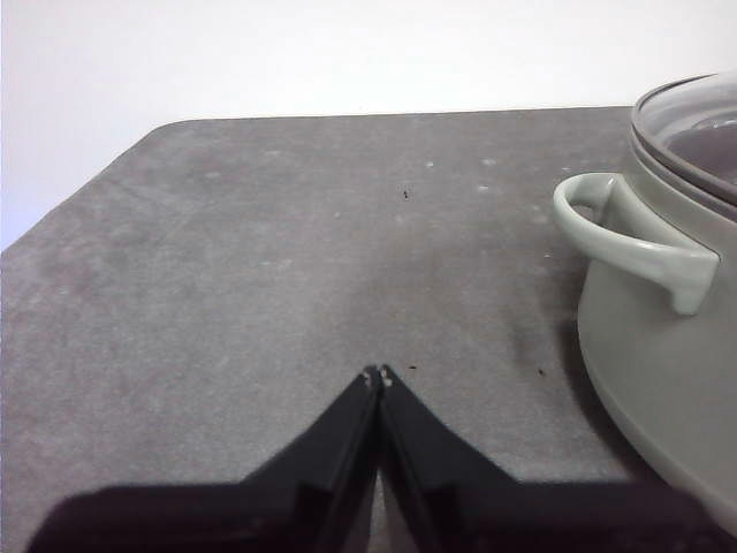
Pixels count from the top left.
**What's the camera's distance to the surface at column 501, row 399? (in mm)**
about 286 mm

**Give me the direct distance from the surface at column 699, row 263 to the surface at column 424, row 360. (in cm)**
about 17.1 cm

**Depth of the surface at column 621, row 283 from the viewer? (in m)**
about 0.221 m

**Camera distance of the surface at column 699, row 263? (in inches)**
about 6.8 in

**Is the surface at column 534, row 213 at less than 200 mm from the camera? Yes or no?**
no

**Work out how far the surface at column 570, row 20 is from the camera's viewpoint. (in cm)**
about 69.0 cm

